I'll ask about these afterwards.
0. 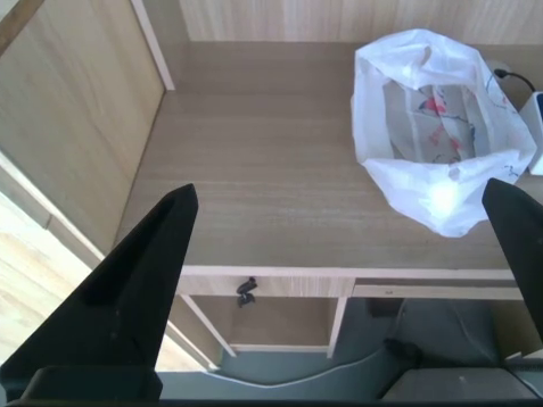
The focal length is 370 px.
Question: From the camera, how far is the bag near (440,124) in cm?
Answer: The depth is 58.0 centimeters.

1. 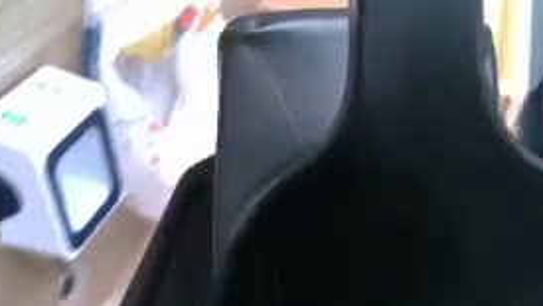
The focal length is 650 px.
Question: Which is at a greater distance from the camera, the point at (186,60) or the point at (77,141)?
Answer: The more distant is the point at (186,60).

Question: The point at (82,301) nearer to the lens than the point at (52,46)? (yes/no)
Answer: no

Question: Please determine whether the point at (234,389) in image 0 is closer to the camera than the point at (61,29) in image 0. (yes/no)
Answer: no

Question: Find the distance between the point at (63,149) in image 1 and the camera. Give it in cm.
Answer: Looks like 45.7 centimeters.

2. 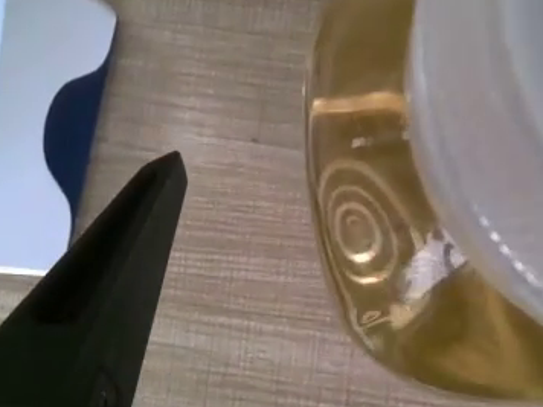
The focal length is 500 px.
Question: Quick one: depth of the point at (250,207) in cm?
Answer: That's 19.7 centimeters.

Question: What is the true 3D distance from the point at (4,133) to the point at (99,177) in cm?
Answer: They're about 5.6 centimeters apart.

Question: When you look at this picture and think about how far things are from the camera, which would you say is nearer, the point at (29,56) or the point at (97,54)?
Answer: Looks like the point at (29,56).

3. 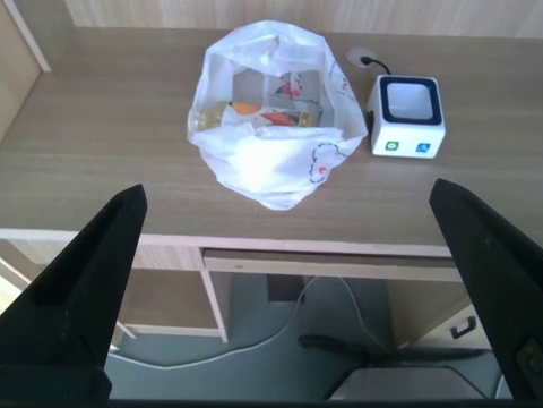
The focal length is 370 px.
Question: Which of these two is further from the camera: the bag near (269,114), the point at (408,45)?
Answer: That's the point at (408,45).

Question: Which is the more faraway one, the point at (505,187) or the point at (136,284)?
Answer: The point at (136,284), it's more distant.

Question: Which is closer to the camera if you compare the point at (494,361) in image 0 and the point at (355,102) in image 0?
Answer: That would be the point at (355,102) in image 0.

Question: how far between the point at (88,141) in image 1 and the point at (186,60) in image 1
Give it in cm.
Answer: It comes to 25.8 centimeters.

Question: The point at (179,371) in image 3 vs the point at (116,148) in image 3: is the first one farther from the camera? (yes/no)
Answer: yes

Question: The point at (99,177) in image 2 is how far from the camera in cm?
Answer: Around 20.6 centimeters.

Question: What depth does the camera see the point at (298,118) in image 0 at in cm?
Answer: Depth: 61.2 centimeters.

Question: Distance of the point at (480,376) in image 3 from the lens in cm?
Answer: That's 104.7 centimeters.

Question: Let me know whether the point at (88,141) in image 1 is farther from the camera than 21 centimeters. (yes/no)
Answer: yes

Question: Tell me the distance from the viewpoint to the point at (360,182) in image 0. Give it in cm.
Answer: Around 53.3 centimeters.

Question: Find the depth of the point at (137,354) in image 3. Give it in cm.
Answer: The camera is 104.9 centimeters from the point at (137,354) in image 3.

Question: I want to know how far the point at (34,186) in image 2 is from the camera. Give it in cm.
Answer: 16.8 centimeters or so.

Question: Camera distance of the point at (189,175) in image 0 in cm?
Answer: Around 55.8 centimeters.

